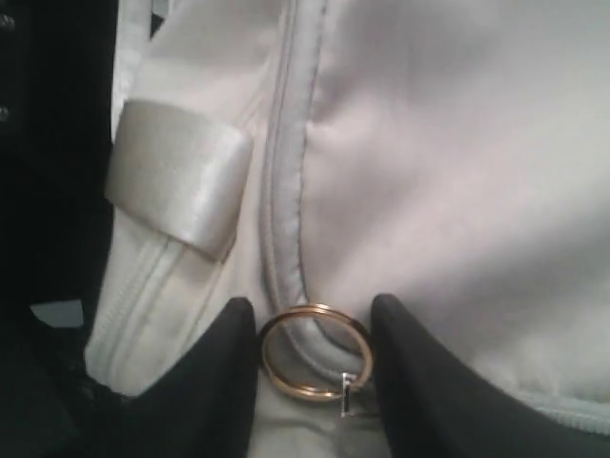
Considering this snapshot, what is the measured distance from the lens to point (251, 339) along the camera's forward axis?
99mm

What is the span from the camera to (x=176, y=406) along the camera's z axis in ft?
0.232

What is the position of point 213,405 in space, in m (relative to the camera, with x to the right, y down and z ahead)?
(-0.014, 0.031, 0.075)

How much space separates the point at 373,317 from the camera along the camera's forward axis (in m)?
0.106

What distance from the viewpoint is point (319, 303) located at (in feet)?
0.398

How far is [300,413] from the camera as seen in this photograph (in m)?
0.115

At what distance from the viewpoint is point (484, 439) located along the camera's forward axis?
6.0 cm

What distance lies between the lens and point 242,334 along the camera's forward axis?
9.5cm

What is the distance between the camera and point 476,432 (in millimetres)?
61

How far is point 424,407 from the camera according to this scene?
7.1 cm
